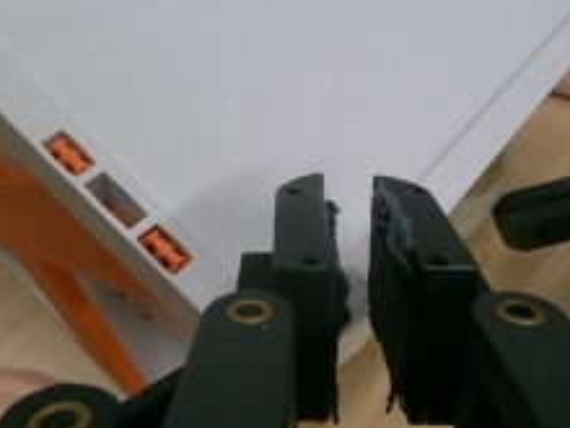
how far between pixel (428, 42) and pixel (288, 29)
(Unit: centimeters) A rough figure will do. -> Roughly 4 cm.
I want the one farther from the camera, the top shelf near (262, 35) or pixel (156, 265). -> The top shelf near (262, 35).
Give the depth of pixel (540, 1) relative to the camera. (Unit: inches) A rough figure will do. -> Roughly 7 in.
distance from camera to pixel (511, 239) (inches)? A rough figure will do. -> Roughly 11 in.
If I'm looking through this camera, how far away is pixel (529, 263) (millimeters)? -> Roughly 335 mm.
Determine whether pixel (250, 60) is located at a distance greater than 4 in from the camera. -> Yes.
